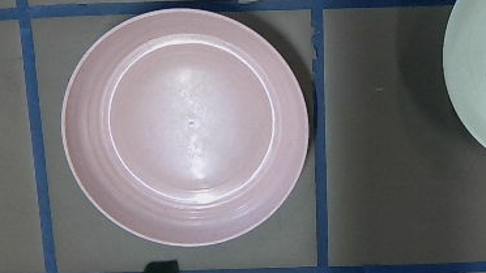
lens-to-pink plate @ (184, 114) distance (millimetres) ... 513
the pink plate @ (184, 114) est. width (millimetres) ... 205
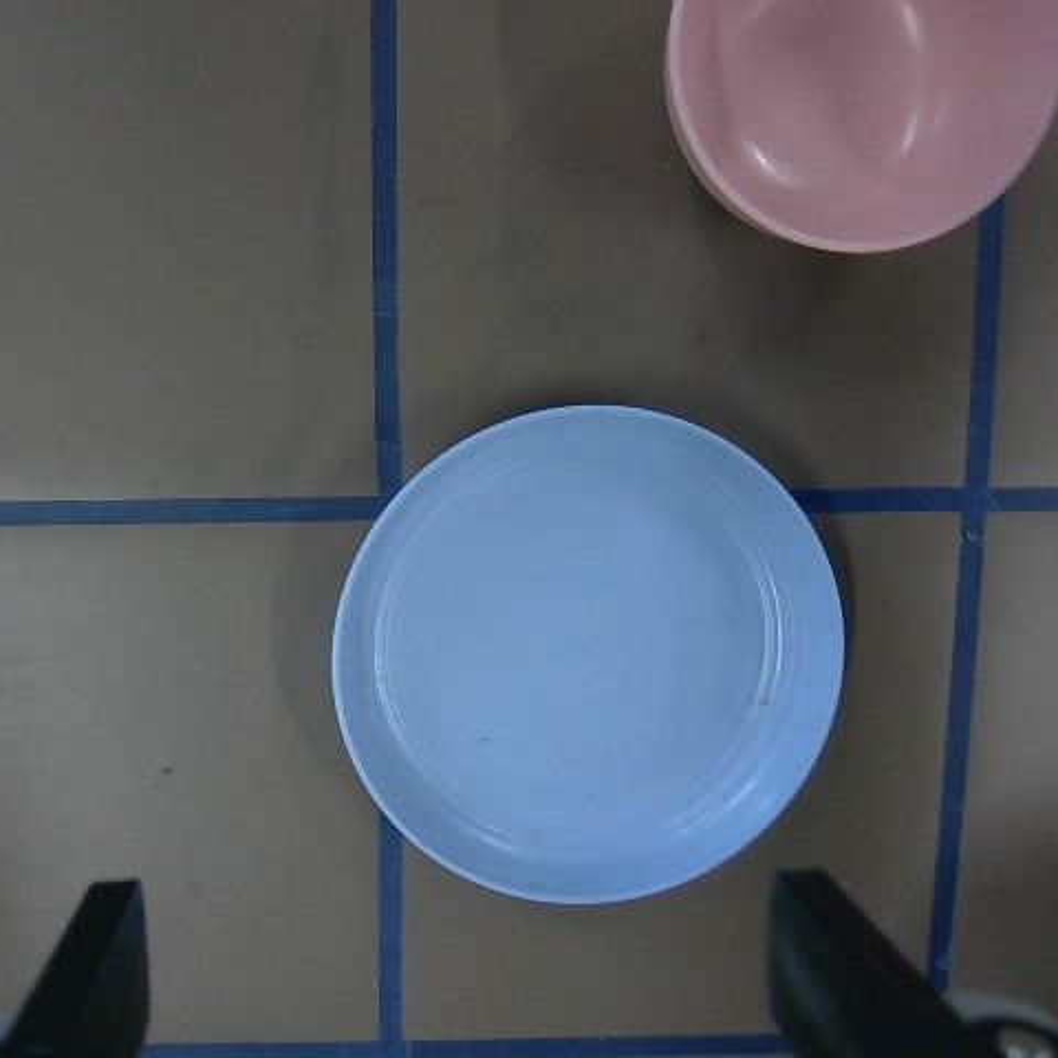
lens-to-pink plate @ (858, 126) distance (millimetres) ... 391
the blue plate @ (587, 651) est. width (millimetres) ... 202
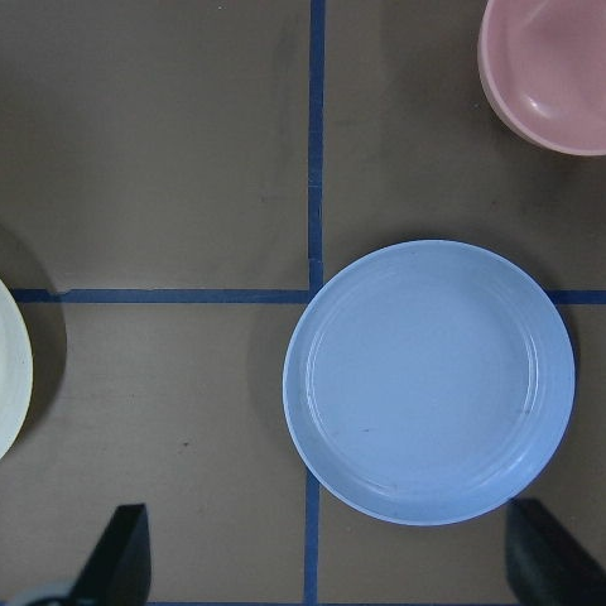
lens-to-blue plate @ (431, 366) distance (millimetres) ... 420
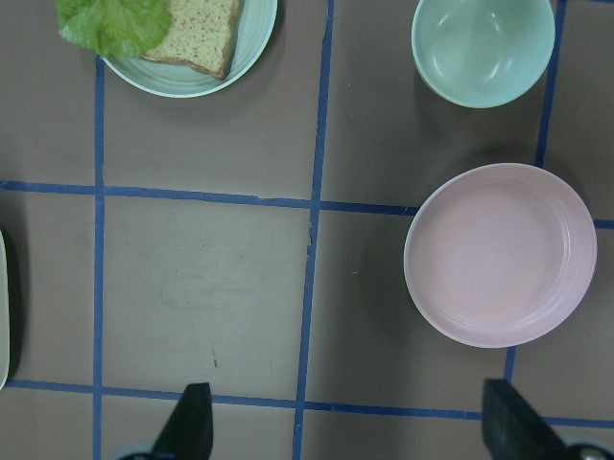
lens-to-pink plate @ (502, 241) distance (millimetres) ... 496
